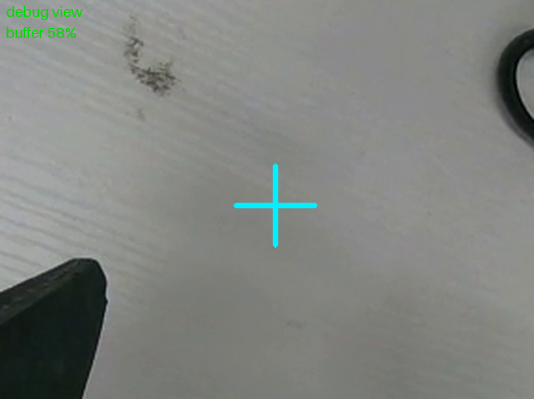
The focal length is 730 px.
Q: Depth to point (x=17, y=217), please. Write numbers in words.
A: nine inches
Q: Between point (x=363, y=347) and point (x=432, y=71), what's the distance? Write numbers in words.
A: four inches
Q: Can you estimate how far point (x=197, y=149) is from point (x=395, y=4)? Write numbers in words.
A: three inches
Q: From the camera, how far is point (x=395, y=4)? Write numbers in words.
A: eight inches
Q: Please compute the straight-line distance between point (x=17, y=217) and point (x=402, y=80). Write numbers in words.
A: five inches
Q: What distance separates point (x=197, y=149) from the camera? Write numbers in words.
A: nine inches
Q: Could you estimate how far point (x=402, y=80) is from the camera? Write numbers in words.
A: nine inches
